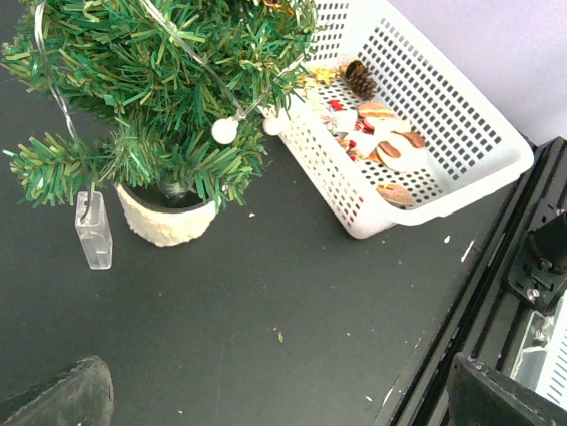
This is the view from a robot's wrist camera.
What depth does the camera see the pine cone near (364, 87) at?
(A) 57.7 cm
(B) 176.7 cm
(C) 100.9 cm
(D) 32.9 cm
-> A
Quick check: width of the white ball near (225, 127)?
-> 1.5 cm
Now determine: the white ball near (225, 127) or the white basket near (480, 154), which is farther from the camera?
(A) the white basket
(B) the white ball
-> A
